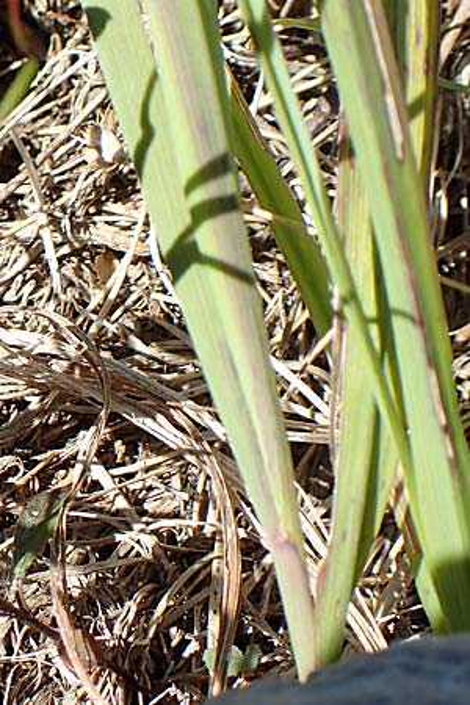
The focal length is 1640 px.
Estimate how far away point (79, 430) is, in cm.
50.0
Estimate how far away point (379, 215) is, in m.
0.334
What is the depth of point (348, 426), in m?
0.357
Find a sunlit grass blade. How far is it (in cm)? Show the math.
Position in the image: (356, 425)
Edge pixels: (332, 660), (342, 129)
Span in the image = √((342 - 332)² + (660 - 129)²) = 531 px
Real span ≈ 11.5 cm
Distance = focal length × real span / span in the image = 1640 × 11.5 / 531 = 35.5 cm
